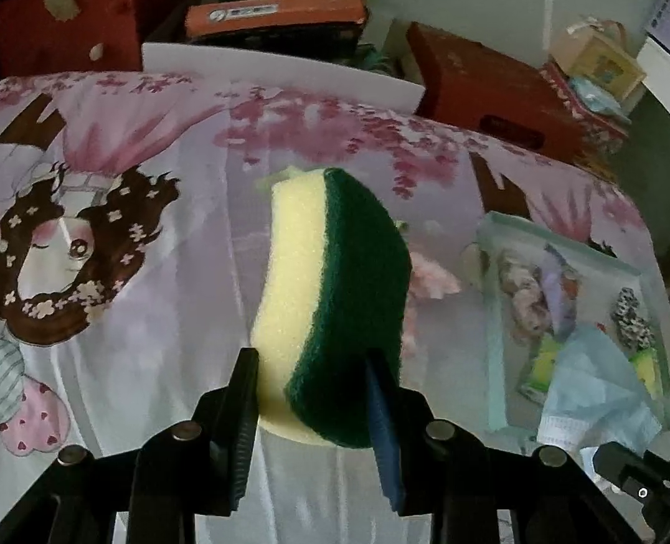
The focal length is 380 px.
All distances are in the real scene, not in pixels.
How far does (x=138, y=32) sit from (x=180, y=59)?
0.076 m

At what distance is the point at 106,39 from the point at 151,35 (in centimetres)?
6.8

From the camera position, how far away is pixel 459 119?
0.573 m

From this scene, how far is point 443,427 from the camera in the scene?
0.081 meters

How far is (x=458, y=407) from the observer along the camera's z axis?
29.4cm

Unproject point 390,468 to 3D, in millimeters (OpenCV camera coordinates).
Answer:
(13, 43, 76)

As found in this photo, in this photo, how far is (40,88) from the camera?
360mm

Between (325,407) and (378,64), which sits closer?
(325,407)

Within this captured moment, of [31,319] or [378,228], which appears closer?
[378,228]

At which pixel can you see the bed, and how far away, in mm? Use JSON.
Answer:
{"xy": [160, 220], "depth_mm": 312}

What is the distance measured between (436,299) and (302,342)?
0.257 metres

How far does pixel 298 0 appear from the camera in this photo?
0.398m

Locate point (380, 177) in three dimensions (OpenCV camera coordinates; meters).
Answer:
(0.051, -0.104, 0.414)

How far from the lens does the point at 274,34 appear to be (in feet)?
1.445

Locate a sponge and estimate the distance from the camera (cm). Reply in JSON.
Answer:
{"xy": [334, 306], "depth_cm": 11.6}

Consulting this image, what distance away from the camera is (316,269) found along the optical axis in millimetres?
120

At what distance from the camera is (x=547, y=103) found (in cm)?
61.2

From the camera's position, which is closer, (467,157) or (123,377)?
(123,377)

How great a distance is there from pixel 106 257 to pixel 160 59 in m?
0.324
